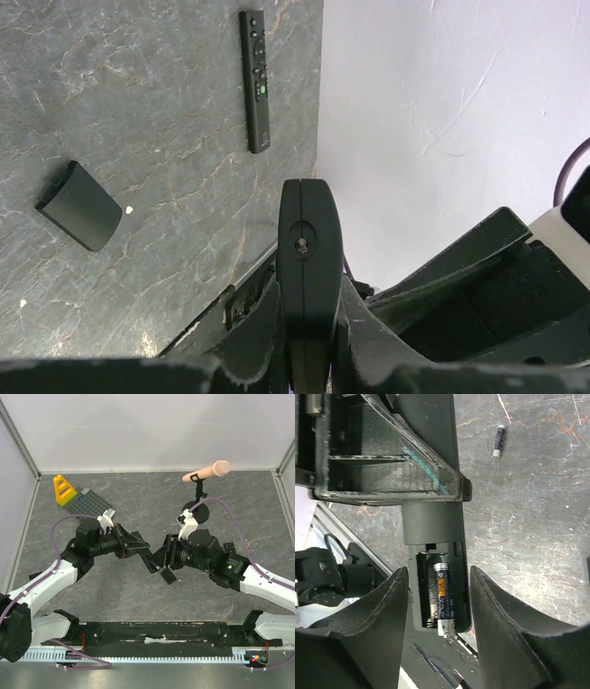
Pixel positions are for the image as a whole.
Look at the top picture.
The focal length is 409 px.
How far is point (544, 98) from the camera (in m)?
0.648
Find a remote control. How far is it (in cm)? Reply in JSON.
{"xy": [257, 103], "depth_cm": 46.2}
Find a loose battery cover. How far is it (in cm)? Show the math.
Location: (79, 193)
Edge pixels: (52, 181), (114, 232)
Apparent size = √((114 - 52)² + (232 - 181)²) = 80 px
Actual size ≈ 5.5 cm
Depth = focal length · actual size / apparent size = 409 · 5.5 / 80 = 28.1 cm
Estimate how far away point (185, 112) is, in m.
0.361
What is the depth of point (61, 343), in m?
0.275
